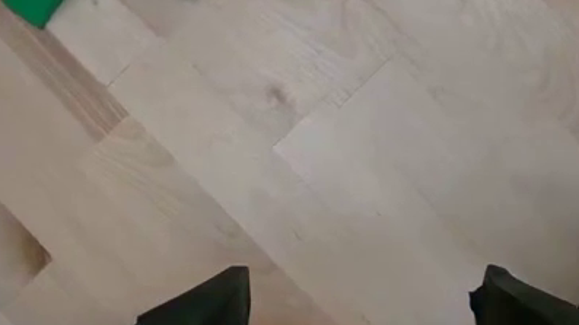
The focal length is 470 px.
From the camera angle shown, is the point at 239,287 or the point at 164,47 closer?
the point at 239,287

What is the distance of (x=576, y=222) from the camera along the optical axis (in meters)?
0.280

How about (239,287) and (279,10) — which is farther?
(279,10)

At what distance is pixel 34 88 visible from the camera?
0.992ft

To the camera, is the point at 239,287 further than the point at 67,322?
No

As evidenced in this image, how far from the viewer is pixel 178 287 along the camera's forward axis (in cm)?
28.9

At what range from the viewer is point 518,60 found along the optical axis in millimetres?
291

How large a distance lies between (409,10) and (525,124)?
0.334ft

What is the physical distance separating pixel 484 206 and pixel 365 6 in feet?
0.474

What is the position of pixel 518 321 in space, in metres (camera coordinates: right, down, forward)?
(0.042, 0.029, 0.081)

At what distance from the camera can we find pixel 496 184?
0.285 meters

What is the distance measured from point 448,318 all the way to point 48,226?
9.92 inches

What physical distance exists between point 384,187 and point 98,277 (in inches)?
7.23

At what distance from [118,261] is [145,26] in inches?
5.70

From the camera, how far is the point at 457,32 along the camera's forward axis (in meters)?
0.294

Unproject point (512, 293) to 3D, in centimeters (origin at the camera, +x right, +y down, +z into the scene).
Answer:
(4.2, 2.5, 8.5)

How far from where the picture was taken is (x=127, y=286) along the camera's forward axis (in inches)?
11.41

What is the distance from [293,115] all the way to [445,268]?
0.133 metres

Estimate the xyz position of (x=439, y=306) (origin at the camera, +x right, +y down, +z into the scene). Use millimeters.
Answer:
(93, 89, 280)

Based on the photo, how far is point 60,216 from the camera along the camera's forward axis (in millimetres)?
295

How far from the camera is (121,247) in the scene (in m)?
0.292
